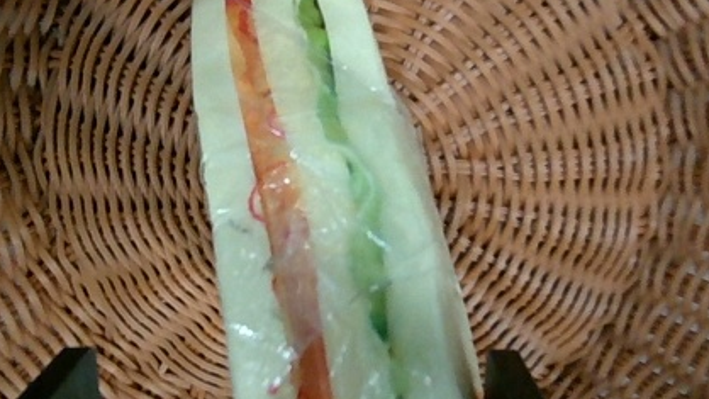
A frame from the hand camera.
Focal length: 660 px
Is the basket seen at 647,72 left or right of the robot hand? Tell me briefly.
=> right
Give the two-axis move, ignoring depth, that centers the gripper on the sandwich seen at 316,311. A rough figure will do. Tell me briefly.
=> Roughly 0 in right and 1 in up.
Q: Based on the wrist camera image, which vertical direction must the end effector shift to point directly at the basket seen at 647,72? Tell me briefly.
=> Move the hand up.
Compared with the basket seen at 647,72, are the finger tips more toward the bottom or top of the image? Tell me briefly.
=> The finger tips are closer to the bottom edge than the basket seen at 647,72.
